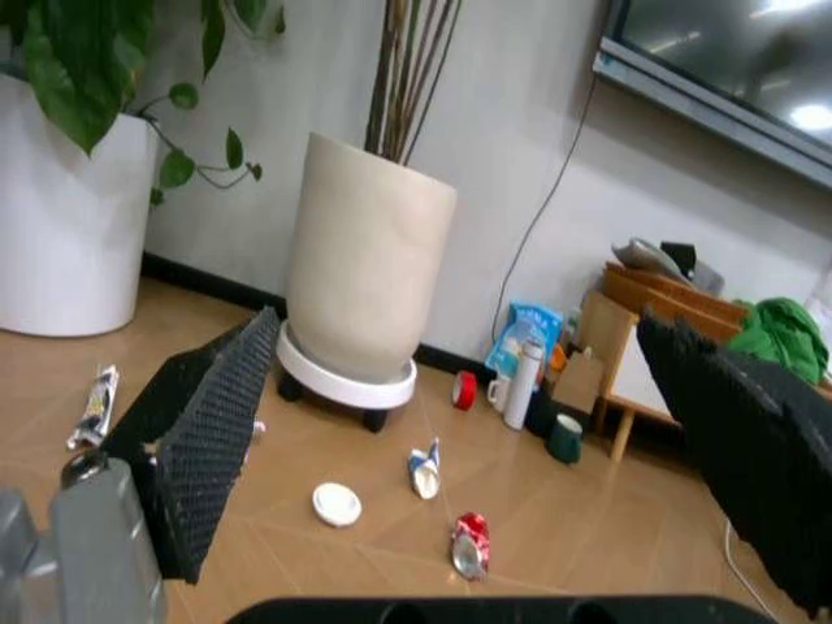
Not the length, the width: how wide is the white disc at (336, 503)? About 9.3 centimetres
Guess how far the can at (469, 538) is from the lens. About 78.8 centimetres
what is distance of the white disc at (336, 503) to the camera About 80.1 centimetres
